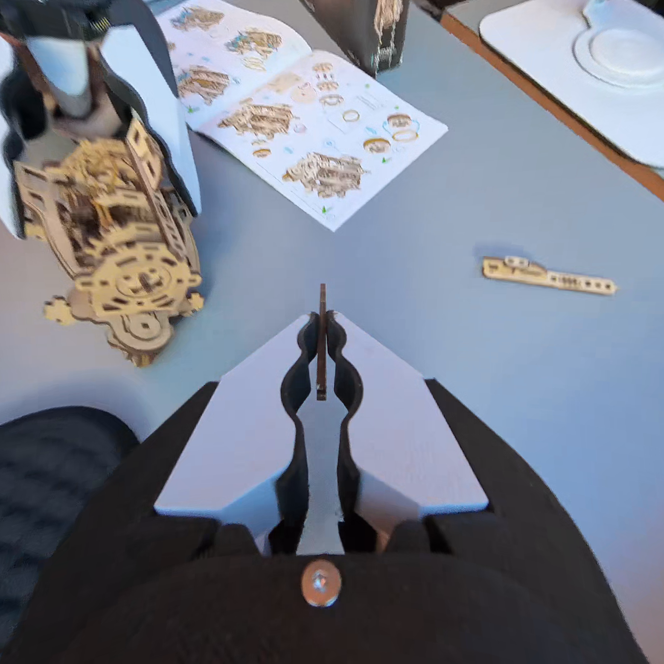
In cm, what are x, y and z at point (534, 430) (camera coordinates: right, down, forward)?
(11.1, 5.4, 18.8)

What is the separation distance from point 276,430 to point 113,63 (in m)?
0.23

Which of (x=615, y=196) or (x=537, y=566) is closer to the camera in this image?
(x=537, y=566)

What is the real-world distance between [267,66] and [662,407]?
0.38 m

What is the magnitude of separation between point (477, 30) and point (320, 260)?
306 mm

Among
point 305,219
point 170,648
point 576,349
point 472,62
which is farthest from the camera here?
point 472,62

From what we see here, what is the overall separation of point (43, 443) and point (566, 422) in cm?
27.1

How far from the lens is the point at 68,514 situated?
0.15 metres

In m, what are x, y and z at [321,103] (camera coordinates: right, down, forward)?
(-0.008, -0.188, 0.292)

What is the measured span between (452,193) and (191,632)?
0.28m

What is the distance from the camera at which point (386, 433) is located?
0.08 m

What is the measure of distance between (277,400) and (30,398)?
0.616 ft

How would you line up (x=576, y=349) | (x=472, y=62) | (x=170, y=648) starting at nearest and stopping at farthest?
(x=170, y=648), (x=576, y=349), (x=472, y=62)

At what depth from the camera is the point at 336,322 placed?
0.405 ft

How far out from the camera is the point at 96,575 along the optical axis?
5.3 centimetres

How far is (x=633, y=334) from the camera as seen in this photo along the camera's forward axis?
21.3 centimetres

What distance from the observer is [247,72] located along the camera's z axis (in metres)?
0.30

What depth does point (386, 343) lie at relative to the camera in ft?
0.68

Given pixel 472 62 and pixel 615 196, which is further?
pixel 472 62

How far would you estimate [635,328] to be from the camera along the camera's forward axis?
0.21 metres

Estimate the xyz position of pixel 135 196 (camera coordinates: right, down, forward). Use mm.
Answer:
(-93, -64, 164)

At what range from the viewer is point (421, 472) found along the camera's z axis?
7.0cm
